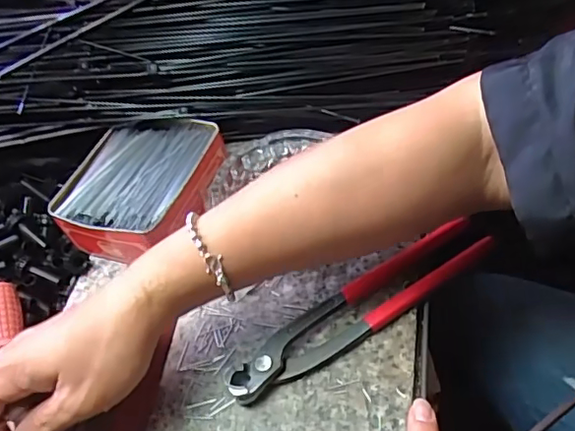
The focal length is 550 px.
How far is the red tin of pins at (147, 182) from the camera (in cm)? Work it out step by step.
Edges: (65, 234), (218, 126)
Physical span parallel to the image plane: about 15.0 cm
Apparent span = sqrt((218 - 65)^2 + (234 - 126)^2) = 187 px
Distance from the camera = focal length * physical span / apparent span = 550 * 15.0 / 187 = 44.1 cm
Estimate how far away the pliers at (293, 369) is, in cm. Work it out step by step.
Edges: (238, 403), (489, 235)
Physical span parallel to the image plane: about 19.8 cm
Apparent span = sqrt((489 - 238)^2 + (403 - 235)^2) = 302 px
Distance from the camera = focal length * physical span / apparent span = 550 * 19.8 / 302 = 36.1 cm
